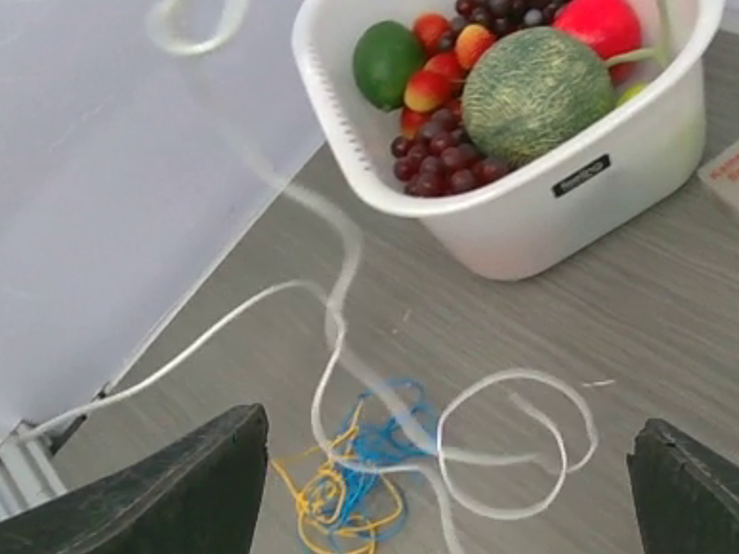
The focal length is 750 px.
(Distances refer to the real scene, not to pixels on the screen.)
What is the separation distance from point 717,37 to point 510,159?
0.236 meters

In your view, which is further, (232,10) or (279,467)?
(232,10)

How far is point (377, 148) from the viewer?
2.089 ft

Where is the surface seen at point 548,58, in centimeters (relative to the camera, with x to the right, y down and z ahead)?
(13.4, -16.2, 55.6)

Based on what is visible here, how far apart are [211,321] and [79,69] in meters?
0.258

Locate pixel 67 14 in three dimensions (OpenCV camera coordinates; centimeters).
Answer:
(-25.9, -22.7, 70.3)

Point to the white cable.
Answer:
[338, 291]

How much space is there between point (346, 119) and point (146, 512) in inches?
20.60

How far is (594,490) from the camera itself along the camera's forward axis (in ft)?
1.616

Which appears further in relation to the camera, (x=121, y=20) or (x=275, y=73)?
(x=275, y=73)

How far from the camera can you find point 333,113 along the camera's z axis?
1.968 feet

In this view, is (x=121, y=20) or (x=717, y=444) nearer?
(x=717, y=444)

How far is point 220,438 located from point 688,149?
50.6cm

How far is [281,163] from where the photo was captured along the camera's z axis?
0.894 metres

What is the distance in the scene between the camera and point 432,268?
2.186ft

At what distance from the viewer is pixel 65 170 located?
75.7cm

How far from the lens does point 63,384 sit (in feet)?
2.788

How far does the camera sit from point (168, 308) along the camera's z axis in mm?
833
